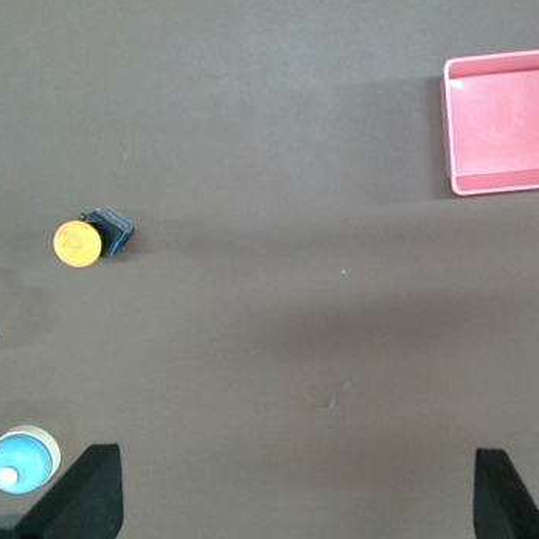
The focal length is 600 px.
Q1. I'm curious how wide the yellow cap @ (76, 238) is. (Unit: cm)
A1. 4 centimeters

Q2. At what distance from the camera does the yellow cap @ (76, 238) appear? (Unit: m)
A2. 0.49 meters

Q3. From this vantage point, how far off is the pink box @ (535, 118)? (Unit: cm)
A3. 55 centimeters

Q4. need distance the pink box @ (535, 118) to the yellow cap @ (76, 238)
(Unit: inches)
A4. 16 inches

